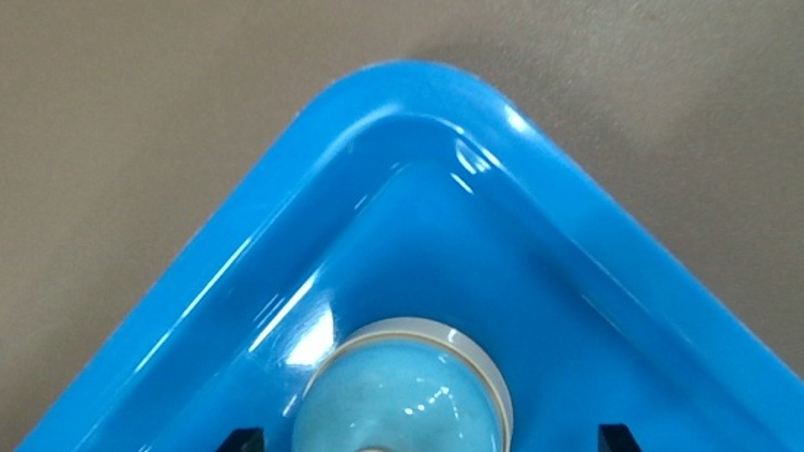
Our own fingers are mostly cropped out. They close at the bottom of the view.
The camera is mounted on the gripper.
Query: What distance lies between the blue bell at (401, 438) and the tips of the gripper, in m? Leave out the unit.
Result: 0.024
